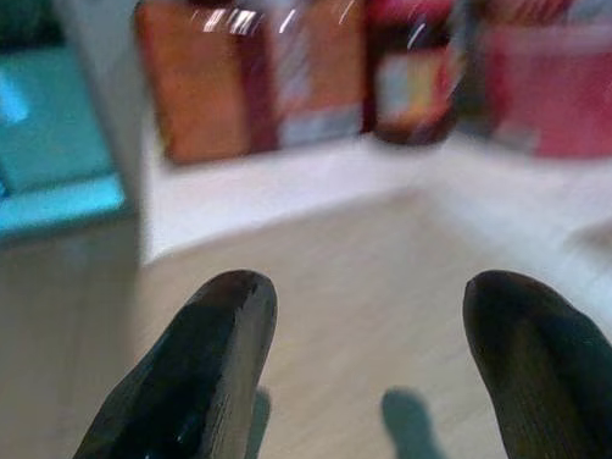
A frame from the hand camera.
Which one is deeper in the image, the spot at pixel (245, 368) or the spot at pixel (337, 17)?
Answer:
The spot at pixel (337, 17) sits farther back.
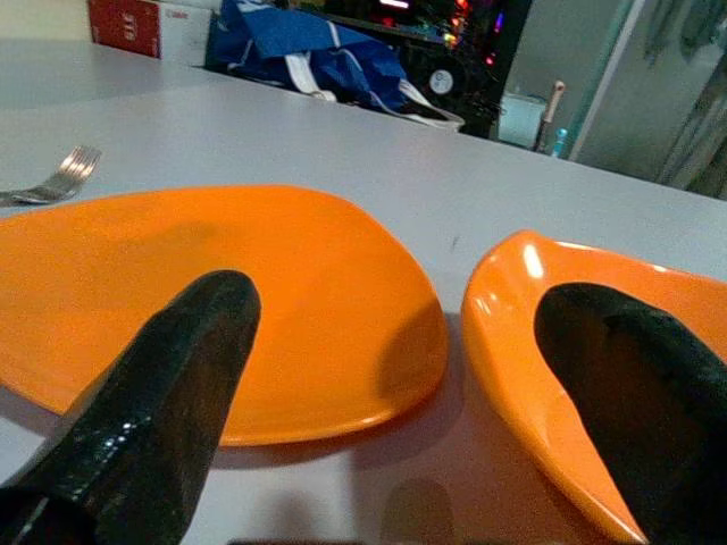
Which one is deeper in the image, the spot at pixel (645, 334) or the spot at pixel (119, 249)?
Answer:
The spot at pixel (119, 249) sits farther back.
